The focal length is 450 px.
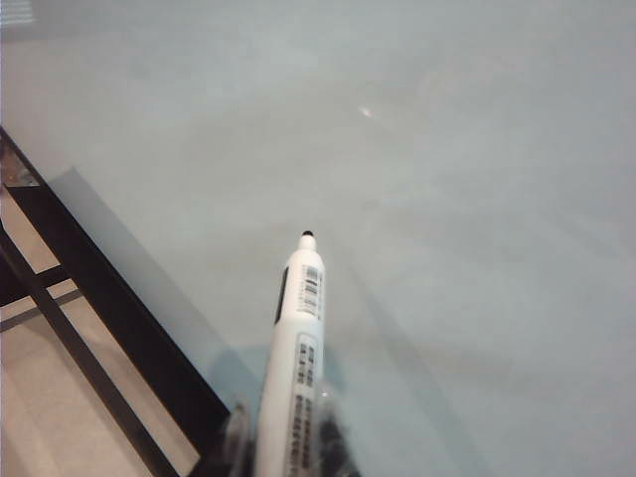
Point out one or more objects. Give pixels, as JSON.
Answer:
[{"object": "pale board", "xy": [478, 200]}]

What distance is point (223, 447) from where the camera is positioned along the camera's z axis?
8.2 cm

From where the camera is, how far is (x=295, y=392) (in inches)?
4.12

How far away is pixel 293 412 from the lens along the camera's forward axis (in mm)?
100
